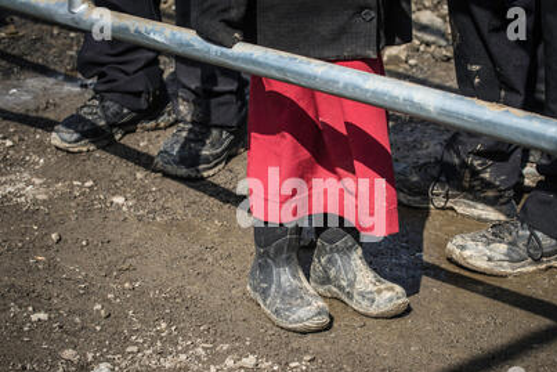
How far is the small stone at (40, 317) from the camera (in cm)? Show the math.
Edge pixels: (30, 317), (48, 316)
Actual span ≈ 5.9 cm
Apparent span = √((48 - 30)² + (317 - 316)²) = 18 px
Focal length ≈ 700 px
Distance = focal length · actual span / apparent span = 700 · 5.9 / 18 = 229.4 cm
